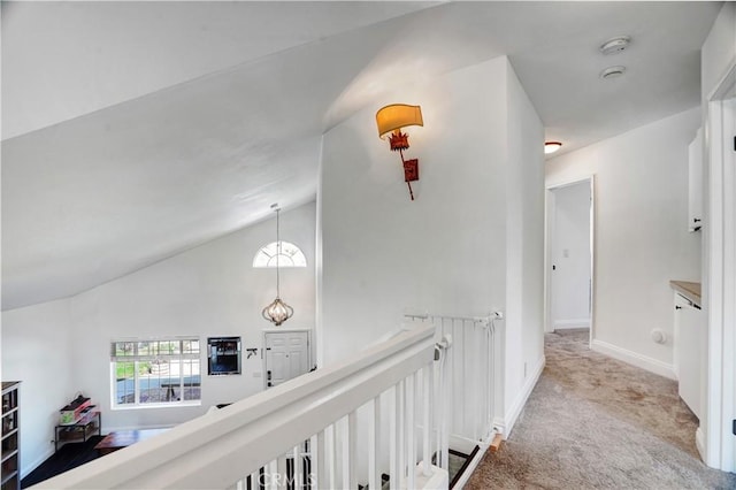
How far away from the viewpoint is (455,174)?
2.61 m

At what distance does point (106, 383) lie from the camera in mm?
7465

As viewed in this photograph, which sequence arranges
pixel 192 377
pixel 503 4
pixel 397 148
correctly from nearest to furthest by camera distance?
1. pixel 503 4
2. pixel 397 148
3. pixel 192 377

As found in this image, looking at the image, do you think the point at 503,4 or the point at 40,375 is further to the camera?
the point at 40,375

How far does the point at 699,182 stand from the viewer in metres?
2.98

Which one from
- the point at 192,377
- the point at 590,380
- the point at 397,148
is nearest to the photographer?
the point at 397,148

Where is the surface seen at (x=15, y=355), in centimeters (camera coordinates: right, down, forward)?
(-579, 182, 584)

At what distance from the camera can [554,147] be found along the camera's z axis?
4172 mm

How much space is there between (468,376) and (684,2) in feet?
8.13

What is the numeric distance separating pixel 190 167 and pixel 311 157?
1.66m

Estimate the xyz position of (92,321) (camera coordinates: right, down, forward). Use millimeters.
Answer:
(-5724, 1589, 7383)

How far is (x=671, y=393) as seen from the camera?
289cm

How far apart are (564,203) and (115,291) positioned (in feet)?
28.6

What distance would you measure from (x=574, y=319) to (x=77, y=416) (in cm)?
935

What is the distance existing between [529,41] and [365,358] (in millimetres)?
2221

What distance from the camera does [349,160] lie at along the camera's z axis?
3299 mm

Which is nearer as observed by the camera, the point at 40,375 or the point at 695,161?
the point at 695,161

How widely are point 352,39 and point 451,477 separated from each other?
2.45m

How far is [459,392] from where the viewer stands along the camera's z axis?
255 cm

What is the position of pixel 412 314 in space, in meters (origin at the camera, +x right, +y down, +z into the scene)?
(0.29, 0.45, 2.29)

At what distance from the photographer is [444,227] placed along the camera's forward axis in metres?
2.68

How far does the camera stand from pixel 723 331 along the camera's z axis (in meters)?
1.82
